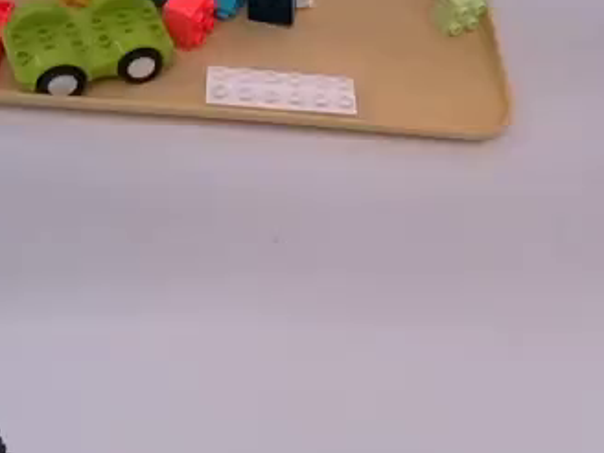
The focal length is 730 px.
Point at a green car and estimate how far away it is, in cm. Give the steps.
Location: (61, 46)
Opposite edges: (8, 58), (165, 27)
Apparent size = √((165 - 8)² + (58 - 27)²) = 160 px
Real size ≈ 9.4 cm
Depth = focal length × real size / apparent size = 730 × 9.4 / 160 = 42.9 cm
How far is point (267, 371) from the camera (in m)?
0.37
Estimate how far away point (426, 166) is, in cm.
46.5
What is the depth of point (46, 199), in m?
0.40
